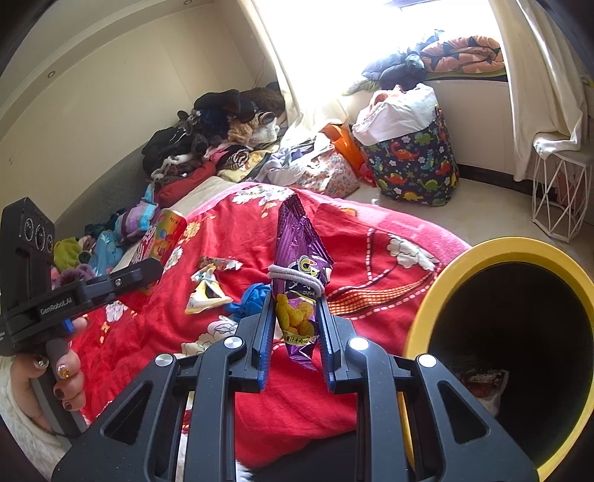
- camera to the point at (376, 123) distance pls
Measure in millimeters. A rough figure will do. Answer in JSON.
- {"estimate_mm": 927}
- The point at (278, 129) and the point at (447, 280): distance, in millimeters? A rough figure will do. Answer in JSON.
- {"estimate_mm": 1768}
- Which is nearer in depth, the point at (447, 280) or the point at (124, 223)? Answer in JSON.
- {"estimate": "point at (447, 280)"}
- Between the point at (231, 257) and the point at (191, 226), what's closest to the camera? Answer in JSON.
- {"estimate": "point at (231, 257)"}
